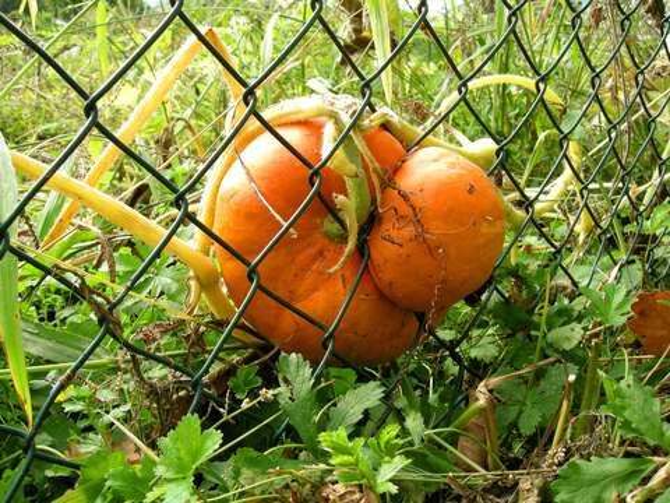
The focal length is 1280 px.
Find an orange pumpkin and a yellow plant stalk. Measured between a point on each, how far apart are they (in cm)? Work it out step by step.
Orange pumpkin: pixel (303, 252), depth ≈ 66.6 cm
Yellow plant stalk: pixel (134, 228), depth ≈ 61.9 cm
Gap across the image ≈ 8.1 cm
Depth gap = 66.6 − 61.9 = 4.7 cm
Total distance = √(gap across the image² + depth gap²) = √(8.1² + 4.7²) = 9.4 cm
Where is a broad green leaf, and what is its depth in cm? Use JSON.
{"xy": [299, 397], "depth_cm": 61.2}
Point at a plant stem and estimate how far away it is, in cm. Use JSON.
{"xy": [563, 412], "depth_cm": 66.2}
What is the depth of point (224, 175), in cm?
68.3
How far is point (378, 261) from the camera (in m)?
0.664
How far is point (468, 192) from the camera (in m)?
0.666
